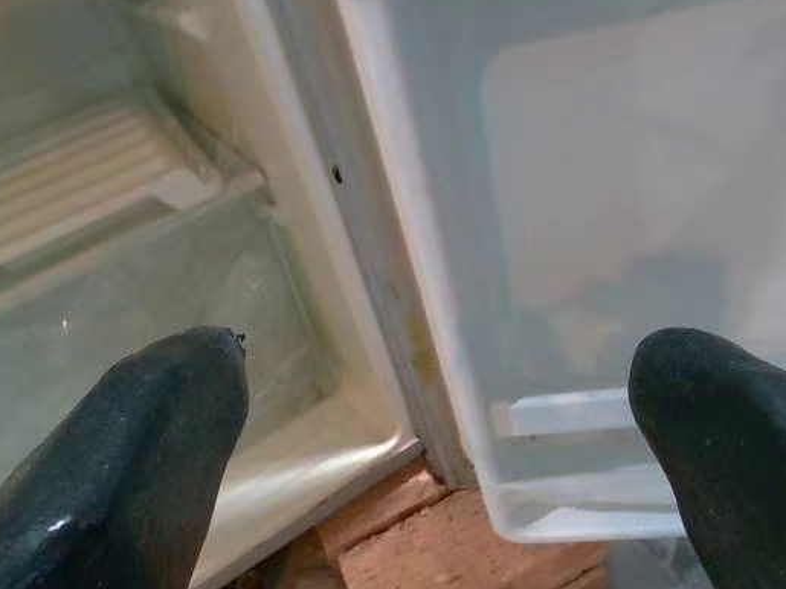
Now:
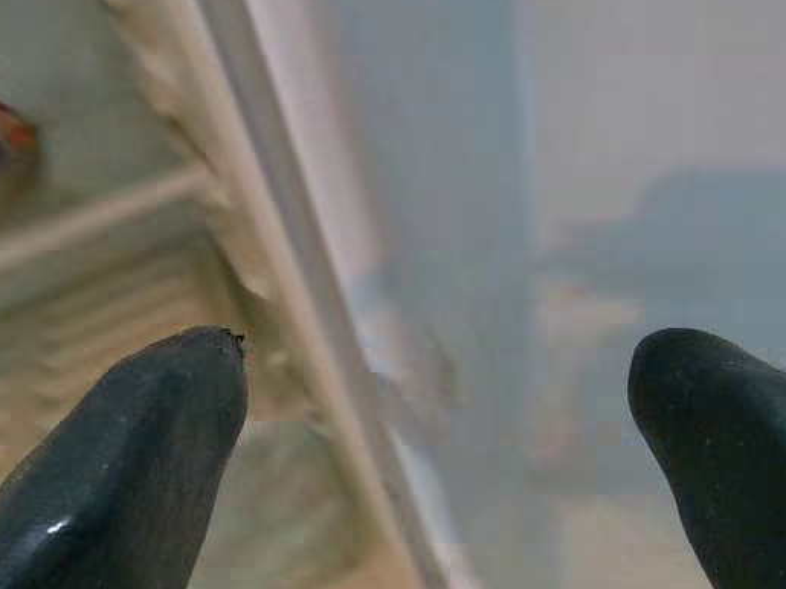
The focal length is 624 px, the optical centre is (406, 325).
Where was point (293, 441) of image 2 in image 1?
[250, 230]
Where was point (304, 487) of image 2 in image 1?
[266, 292]
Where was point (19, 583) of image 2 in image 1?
on the gripper
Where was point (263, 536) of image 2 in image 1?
hidden
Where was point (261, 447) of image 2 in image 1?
[218, 234]
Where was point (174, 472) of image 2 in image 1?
on the gripper
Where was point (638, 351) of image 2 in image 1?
on the gripper
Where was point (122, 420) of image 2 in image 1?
on the gripper
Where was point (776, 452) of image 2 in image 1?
on the gripper
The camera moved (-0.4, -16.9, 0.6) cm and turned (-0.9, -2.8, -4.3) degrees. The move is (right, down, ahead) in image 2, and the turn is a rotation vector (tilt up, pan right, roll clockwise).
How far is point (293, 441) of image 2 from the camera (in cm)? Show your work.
Same point in image 1: (250, 230)
Lens distortion: small
Without the rotation = (250, 230) rotated by (0.9, 2.8, 4.3) degrees = (289, 211)
Disparity in y = 211 - 441 = -230 px
Pixels from centre = 211 - 325 = -114 px
Depth = (focal length × move down - pixels from centre × move ahead) / disparity = (624 × (-16.9) - (-114) × 0.6) / (-230) = (-10545.6 - (-68.4)) / (-230) = -10477.2 / (-230) = 45.6 cm
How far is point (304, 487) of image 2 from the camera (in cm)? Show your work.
Same point in image 1: (266, 292)
Lens distortion: small
Without the rotation = (266, 292) rotated by (0.9, 2.8, 4.3) degrees = (301, 273)
Disparity in y = 273 - 487 = -214 px
Pixels from centre = 273 - 325 = -52 px
Depth = (focal length × move down - pixels from centre × move ahead) / disparity = (624 × (-16.9) - (-52) × 0.6) / (-214) = (-10545.6 - (-31.2)) / (-214) = -10514.4 / (-214) = 49.1 cm
